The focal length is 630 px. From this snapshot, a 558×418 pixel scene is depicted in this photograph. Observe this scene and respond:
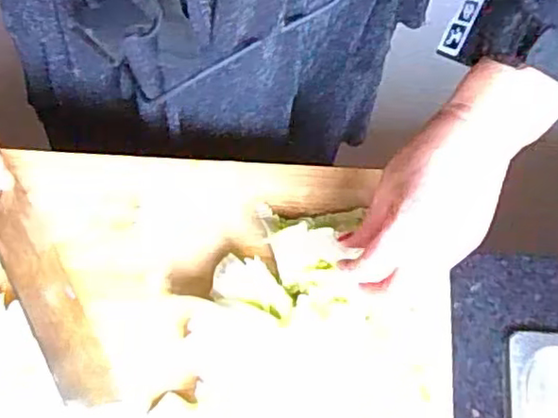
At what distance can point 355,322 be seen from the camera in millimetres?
451

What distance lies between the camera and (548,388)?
495 mm

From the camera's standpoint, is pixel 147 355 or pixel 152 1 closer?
pixel 152 1

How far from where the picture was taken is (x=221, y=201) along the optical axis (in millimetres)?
486

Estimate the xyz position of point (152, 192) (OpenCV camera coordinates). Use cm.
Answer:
(-10.2, -1.3, 49.7)

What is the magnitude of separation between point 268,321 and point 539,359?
8.40 inches

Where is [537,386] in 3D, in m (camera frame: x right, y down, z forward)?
(0.195, 0.137, 0.493)

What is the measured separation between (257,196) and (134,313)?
0.130m

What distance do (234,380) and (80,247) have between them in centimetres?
15.4

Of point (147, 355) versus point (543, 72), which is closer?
point (543, 72)

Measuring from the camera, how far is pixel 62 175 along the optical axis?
0.489 meters

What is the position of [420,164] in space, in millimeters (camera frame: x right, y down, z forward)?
(84, -26, 395)

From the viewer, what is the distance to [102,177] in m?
0.502

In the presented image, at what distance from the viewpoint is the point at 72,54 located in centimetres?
54.3

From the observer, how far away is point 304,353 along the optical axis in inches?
17.83

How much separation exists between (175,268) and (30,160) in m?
0.144

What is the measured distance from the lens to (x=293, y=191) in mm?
494

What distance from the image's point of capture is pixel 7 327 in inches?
16.84

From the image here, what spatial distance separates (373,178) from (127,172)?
196mm
